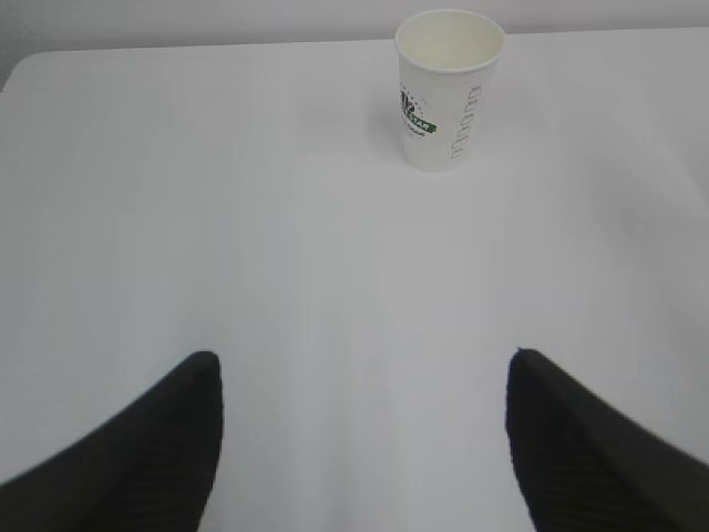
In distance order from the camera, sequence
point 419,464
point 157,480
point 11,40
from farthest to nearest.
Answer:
point 11,40 → point 419,464 → point 157,480

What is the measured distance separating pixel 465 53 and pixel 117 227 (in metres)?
0.329

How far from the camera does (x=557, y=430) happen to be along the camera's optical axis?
3.61 inches

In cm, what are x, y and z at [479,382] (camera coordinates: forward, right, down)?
(37.1, 8.4, 9.1)

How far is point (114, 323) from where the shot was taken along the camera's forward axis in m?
0.402

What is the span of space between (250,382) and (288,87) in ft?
1.099

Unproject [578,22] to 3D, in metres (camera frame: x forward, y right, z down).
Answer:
(0.655, 0.267, -0.268)

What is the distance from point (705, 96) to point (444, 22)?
30.2 cm

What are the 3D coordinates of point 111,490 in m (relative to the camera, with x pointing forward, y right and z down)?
(0.070, -0.031, 0.031)

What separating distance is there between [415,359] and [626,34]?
49.0 centimetres

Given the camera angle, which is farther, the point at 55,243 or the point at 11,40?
the point at 11,40

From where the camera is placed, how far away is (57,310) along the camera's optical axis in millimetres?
409

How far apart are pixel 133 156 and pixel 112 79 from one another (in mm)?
133

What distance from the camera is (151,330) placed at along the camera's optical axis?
1.305ft

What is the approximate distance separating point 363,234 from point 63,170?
28.4cm

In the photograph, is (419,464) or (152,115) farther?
(152,115)

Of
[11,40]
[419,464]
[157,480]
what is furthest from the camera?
[11,40]

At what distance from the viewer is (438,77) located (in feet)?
1.329

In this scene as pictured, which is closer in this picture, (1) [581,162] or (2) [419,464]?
(2) [419,464]

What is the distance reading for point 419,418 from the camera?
0.356 metres

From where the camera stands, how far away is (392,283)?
423 mm

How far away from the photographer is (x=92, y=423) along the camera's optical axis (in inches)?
14.01

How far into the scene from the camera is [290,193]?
483 mm
